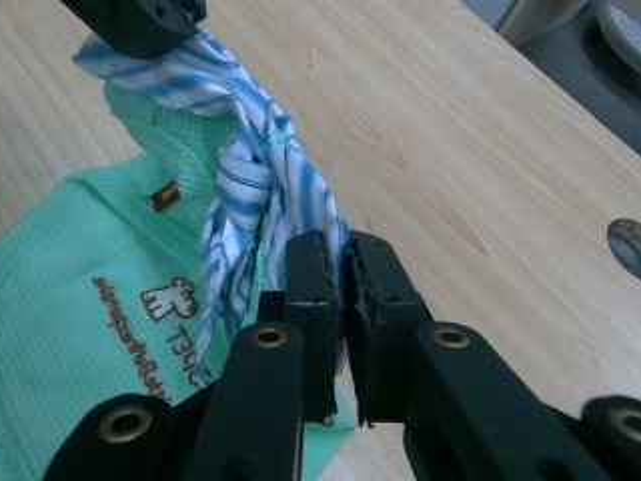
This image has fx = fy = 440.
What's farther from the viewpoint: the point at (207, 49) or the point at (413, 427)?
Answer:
point at (207, 49)
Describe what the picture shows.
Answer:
Black gripper fingers hold blue and white striped fabric attached to a green textured cloth item with brown lettering and a white animal design, on a light wood-grain table.
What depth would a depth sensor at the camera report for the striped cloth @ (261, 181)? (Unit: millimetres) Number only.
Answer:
106
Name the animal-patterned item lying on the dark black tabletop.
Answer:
The tabletop is light wood-grain, not black; the item is a green cloth.
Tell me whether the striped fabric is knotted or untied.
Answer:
Knotted
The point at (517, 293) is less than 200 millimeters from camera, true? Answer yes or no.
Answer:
No
